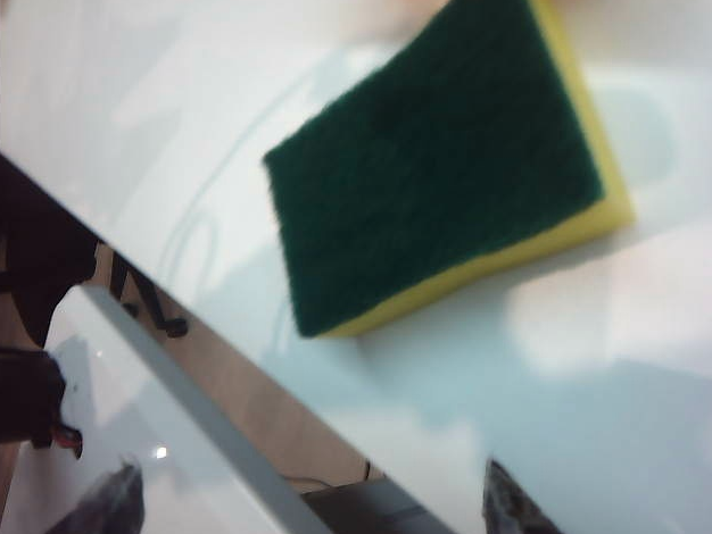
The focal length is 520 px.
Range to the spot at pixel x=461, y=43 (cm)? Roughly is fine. 13 centimetres
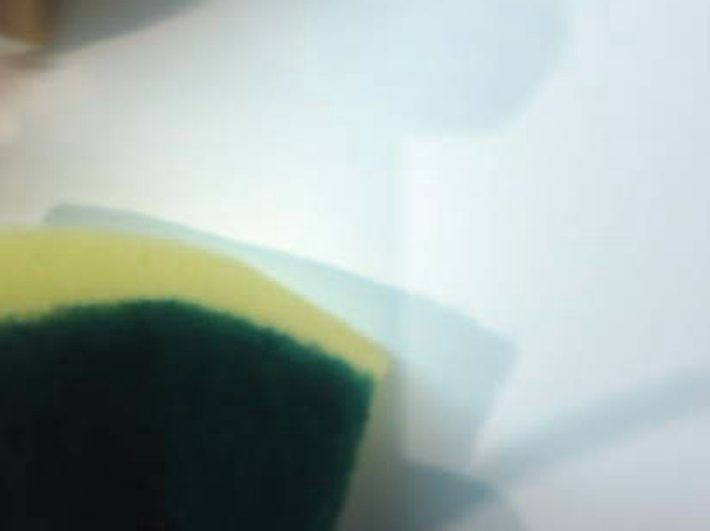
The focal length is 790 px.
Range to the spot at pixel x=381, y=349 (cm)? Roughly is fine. 9 centimetres
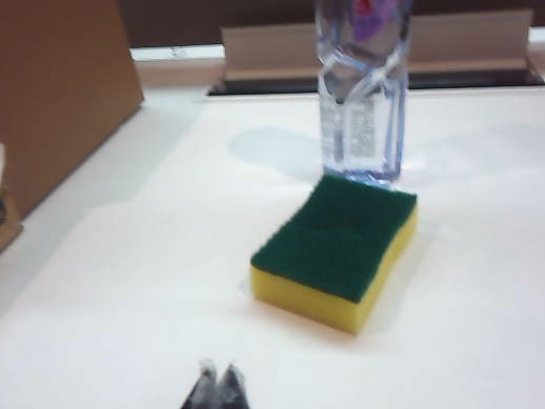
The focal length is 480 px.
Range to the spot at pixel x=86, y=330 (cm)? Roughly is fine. 29 centimetres
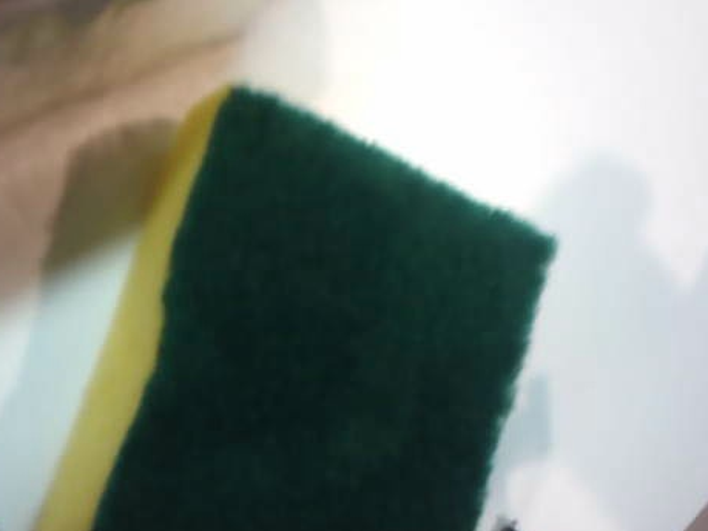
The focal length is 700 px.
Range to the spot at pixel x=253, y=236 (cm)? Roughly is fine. 10 centimetres
